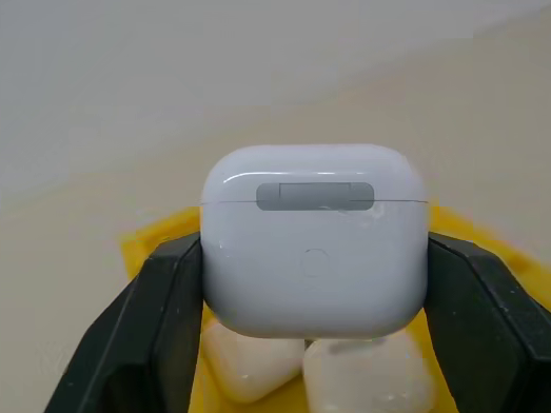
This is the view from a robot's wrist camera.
Measured in 3D, the distance from the white case near <314, 239> to the point at <388, 410> is 0.098 m.
From the lens, the point at <184, 399> is about 0.072 m away.
The distance separating the point at <276, 397> and the point at <275, 252> is roughly 0.117 m.
The camera's distance to the white case near <314, 239> comes out to 0.086 m.
The distance separating the point at <184, 399> and the point at <372, 392> is roughly 0.103 m.
The point at <352, 166> lies at a distance from the point at <176, 221> of about 0.134 m.
